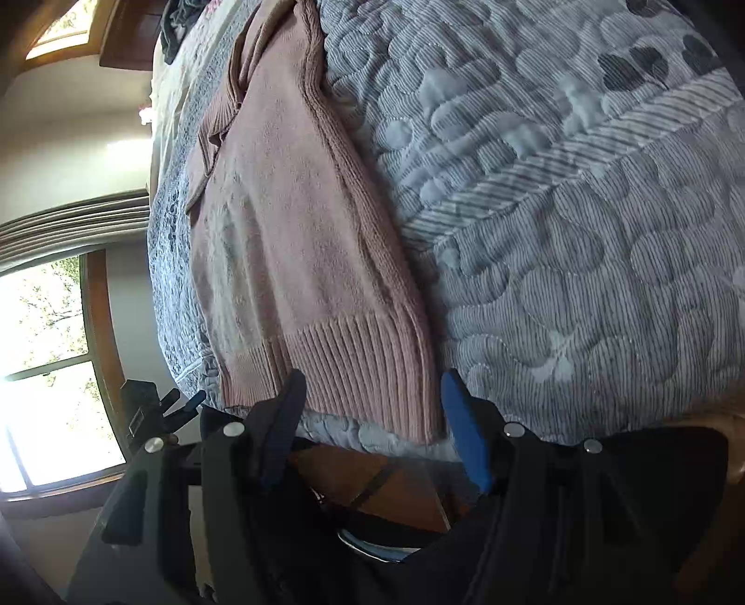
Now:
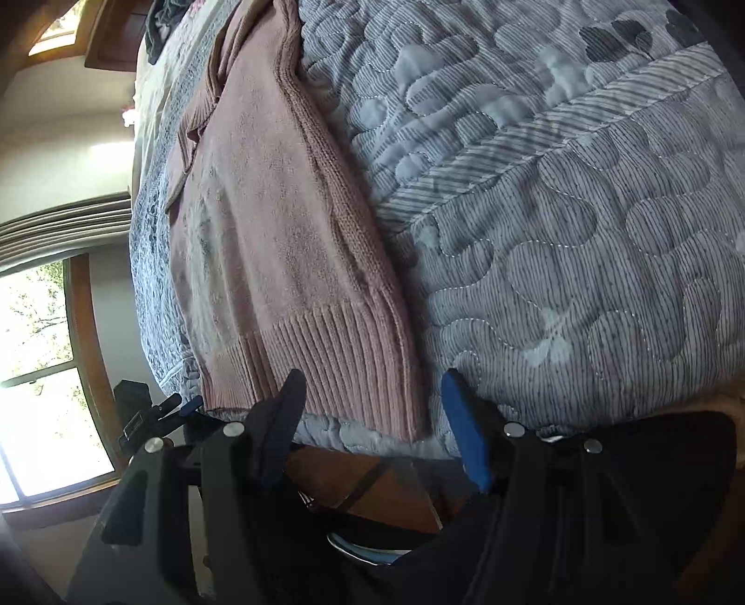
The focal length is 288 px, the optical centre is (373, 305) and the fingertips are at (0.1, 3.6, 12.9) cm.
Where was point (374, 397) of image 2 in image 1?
[394, 402]
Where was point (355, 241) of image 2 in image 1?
[381, 259]
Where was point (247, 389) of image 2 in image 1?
[268, 390]
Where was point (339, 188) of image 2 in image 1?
[366, 207]
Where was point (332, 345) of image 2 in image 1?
[356, 352]
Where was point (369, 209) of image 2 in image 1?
[394, 228]
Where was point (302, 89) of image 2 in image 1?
[328, 105]
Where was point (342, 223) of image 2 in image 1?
[370, 241]
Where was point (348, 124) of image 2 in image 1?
[374, 143]
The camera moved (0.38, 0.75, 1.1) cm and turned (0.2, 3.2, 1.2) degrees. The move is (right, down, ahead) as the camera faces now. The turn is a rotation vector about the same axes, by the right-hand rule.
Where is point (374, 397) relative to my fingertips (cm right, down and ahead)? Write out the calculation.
In image 1: (394, 402)
Lens distortion: small
With the camera's turn undone = (394, 402) rotated by (-0.2, -3.2, -1.2) degrees = (380, 403)
Parallax in x = 380 - 374 = 6 px, too small to triangulate
Depth ≈ 15.7 cm
Right of the camera ≈ 0.1 cm
Down from the camera ≈ 5.2 cm
Offset = (right, down, depth) - fingertips = (0.1, 5.2, 15.7) - (0.1, 3.6, 12.9) = (0.0, 1.6, 2.8) cm
Between the fingers? no
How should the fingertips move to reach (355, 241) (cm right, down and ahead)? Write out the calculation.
In image 1: (381, 259)
Lens distortion: small
With the camera's turn undone = (381, 259) rotated by (-0.2, -3.2, -1.2) degrees = (364, 260)
Parallax in y = 260 - 241 = 19 px
Pixels from centre = 260 - 305 = -45 px
Depth = (focal length * move down - pixels from centre * move ahead) / parallax = (288 * 0.75 - (-45) * 1.1) / 19 = (216 - (-49.5)) / 19 = 265.5 / 19 = 14.0 cm
Right of the camera = (x - centre x) * depth / focal length = (355 - 373) * 14.0 / 288 = -0.9 cm
Down from the camera = (y - centre y) * depth / focal length = (241 - 305) * 14.0 / 288 = -3.1 cm
Offset = (right, down, depth) - fingertips = (-0.9, -3.1, 14.0) - (0.1, 3.6, 12.9) = (-1.0, -6.7, 1.1) cm
Between the fingers? no
